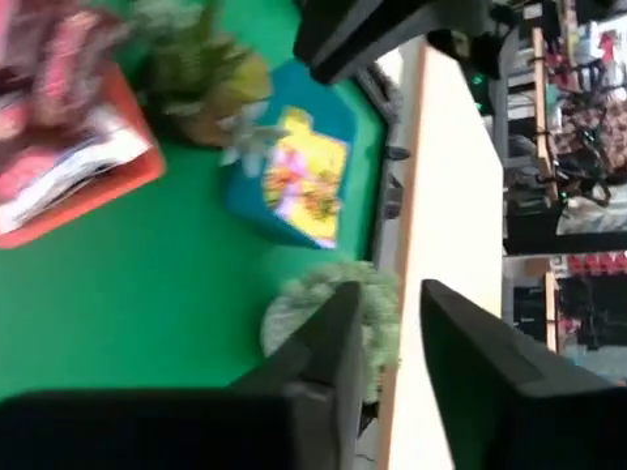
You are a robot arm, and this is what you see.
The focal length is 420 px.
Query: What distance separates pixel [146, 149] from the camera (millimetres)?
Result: 297 millimetres or so.
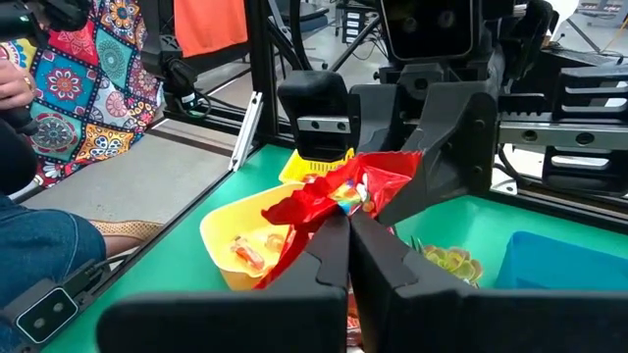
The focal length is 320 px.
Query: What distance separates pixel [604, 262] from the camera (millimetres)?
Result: 342 millimetres or so.
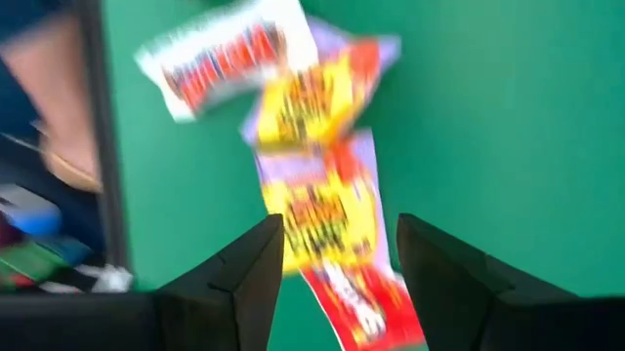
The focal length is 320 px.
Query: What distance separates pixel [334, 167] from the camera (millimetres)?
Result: 183 millimetres or so.
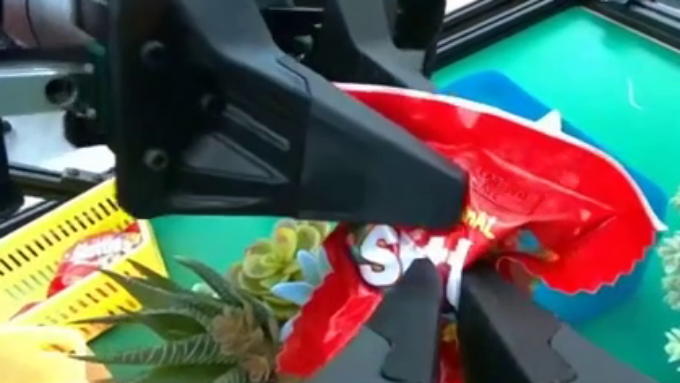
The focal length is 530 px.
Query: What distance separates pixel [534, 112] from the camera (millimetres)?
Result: 342 millimetres or so.
